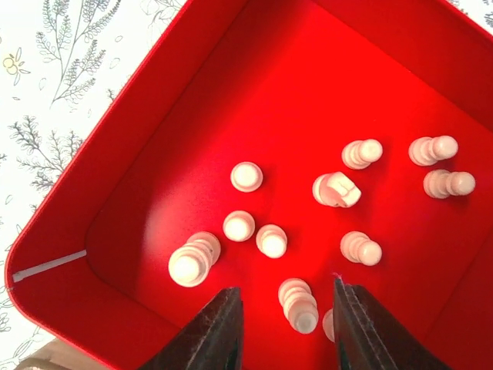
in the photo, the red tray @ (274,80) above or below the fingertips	above
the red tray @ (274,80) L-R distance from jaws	left by 0.012 meters
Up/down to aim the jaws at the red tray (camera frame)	up
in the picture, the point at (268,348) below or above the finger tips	below
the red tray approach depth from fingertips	0.111 meters
